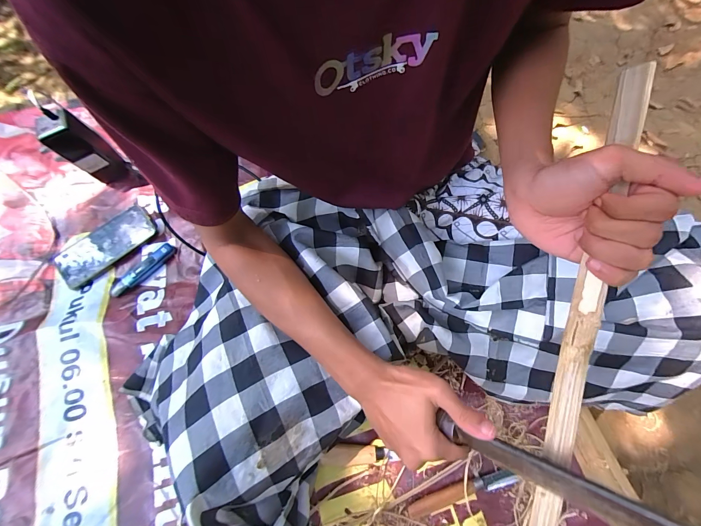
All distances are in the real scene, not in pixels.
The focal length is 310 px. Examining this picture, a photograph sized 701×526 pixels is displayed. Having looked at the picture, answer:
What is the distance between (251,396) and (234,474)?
0.231 feet

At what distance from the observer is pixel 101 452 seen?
1.509 feet

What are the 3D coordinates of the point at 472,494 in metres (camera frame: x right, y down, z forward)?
(0.166, 0.316, 0.428)

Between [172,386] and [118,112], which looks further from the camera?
[172,386]

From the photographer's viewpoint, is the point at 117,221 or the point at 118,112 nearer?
the point at 118,112

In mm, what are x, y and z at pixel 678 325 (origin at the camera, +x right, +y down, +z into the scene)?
(359, 68, 342)

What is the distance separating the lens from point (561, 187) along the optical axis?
0.721 ft

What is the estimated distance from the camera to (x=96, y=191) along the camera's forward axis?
62.9 cm

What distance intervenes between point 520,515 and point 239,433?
1.345ft

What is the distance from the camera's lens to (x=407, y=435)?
282 millimetres

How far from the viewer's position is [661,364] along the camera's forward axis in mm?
368

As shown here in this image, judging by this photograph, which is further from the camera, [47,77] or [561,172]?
[47,77]

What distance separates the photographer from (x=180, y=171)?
0.835ft

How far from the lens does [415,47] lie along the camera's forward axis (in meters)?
0.233

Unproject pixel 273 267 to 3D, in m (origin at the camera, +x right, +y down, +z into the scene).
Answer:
(-0.087, 0.005, 0.349)

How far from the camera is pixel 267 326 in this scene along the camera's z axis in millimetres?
365

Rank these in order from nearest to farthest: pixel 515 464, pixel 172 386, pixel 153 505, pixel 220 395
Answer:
1. pixel 515 464
2. pixel 220 395
3. pixel 172 386
4. pixel 153 505

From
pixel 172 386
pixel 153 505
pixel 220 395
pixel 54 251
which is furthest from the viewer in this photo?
pixel 54 251

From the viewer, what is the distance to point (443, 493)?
42.9 centimetres

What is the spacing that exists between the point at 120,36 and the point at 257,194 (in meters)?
0.271

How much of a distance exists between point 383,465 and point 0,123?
1.006 m

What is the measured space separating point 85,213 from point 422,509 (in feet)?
2.525

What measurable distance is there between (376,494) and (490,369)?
0.237 meters
